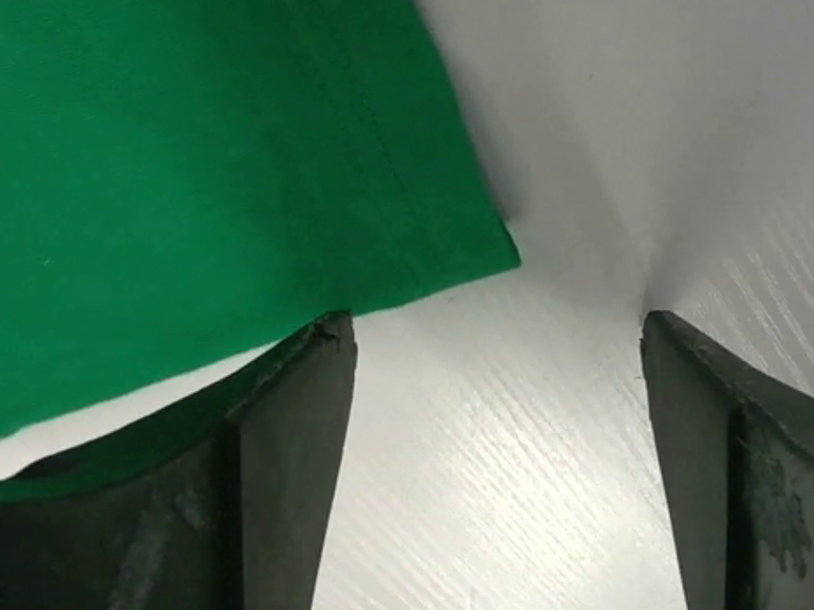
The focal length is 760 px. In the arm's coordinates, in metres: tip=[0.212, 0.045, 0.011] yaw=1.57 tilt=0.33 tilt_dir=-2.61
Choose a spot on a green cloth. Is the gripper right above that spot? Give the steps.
Green cloth: at (114, 156)
Where the gripper would land: (506, 298)
Gap right in the picture ≈ -0.079 m
Gap up in the picture ≈ 0.027 m
Picture right, in the arm's axes = (cos(yaw), sin(yaw)) = (cos(1.57), sin(1.57)) = (0.001, 1.000)
Picture up, in the arm's axes = (-sin(yaw), cos(yaw)) = (-1.000, 0.001)
Move = gap right × picture right + gap up × picture up = -0.079 × (0.001, 1.000) + 0.027 × (-1.000, 0.001) = (-0.027, -0.079) m
Goal = tip + move = (0.212, 0.045) + (-0.027, -0.079) = (0.185, -0.034) m
Distance to move = √((-0.027)² + (-0.079)²) = 0.083 m
Lined up (within 0.02 m)? 0.083 ≥ 0.02, so no
